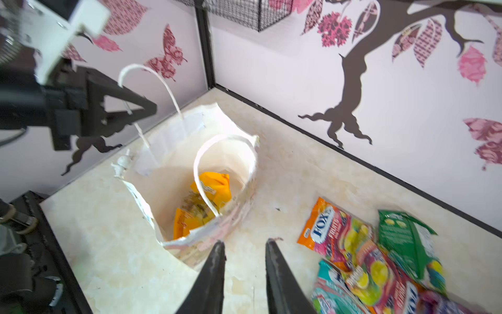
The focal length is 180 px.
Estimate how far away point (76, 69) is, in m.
0.196
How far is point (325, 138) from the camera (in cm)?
66.0
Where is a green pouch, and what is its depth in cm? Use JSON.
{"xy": [405, 241], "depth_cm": 40.9}
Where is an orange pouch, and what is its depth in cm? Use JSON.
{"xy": [333, 233], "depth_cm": 41.9}
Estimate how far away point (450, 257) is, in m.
0.421
